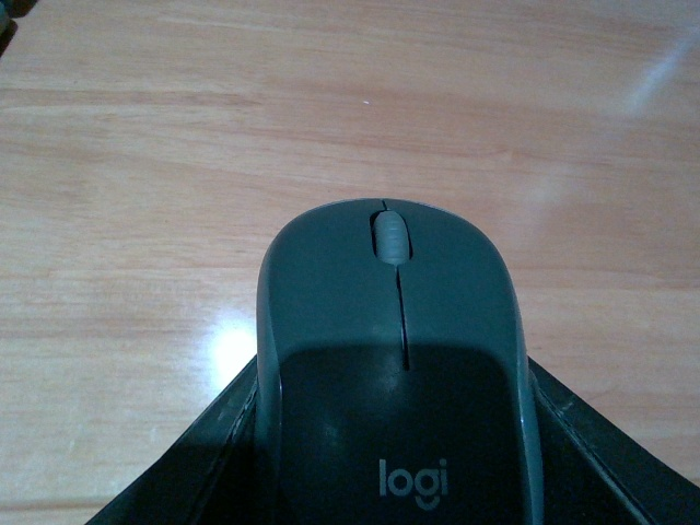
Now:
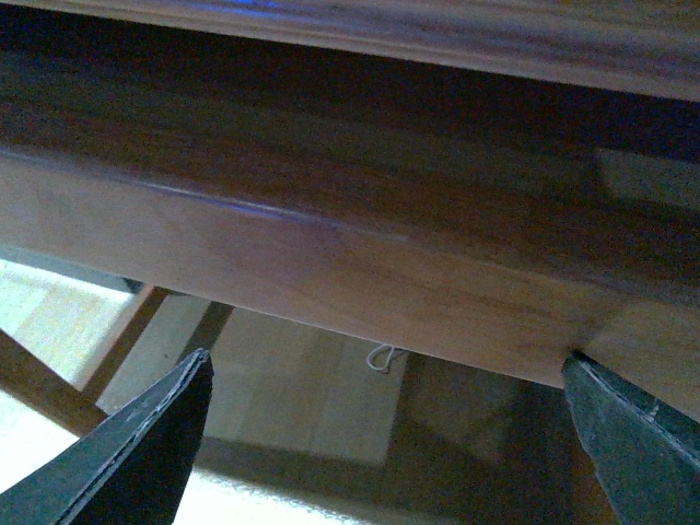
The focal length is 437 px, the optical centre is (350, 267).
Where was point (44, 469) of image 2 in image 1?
on the gripper
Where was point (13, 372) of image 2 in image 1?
out of view
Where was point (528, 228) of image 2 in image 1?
out of view
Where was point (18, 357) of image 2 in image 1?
out of view
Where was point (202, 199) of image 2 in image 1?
out of view
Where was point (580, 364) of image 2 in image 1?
on the gripper
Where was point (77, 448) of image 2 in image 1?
on the gripper
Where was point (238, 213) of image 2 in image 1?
out of view
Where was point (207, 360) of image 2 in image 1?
on the gripper
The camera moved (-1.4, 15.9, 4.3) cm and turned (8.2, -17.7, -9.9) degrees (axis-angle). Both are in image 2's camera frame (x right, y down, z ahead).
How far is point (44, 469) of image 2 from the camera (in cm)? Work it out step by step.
Same point in image 1: it moves with the camera, so can't triangulate
Depth by eye ≈ 6.4 cm
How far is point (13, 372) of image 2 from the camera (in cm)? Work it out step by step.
Same point in image 1: out of view, so can't triangulate
Depth by eye ≈ 54.4 cm
